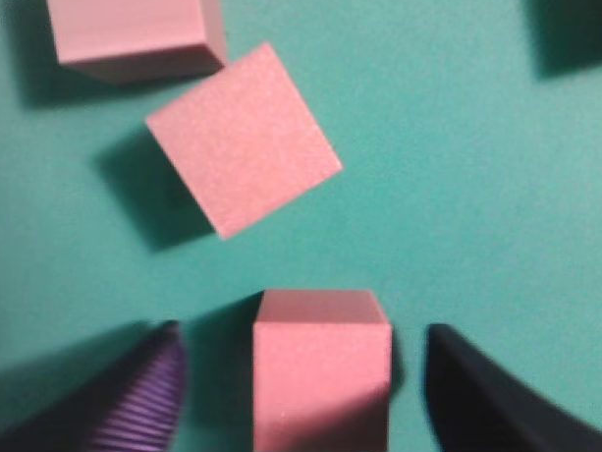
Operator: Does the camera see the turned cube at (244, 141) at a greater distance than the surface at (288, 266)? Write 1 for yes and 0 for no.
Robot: 0
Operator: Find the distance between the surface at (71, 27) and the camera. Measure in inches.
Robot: It's roughly 3.8 inches from the lens.
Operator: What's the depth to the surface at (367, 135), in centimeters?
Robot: It's roughly 12.9 centimeters from the lens.
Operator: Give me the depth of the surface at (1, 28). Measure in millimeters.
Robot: About 126 millimeters.
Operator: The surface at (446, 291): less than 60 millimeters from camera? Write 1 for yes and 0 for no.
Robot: 0
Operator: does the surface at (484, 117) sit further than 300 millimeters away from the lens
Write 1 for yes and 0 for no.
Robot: 0
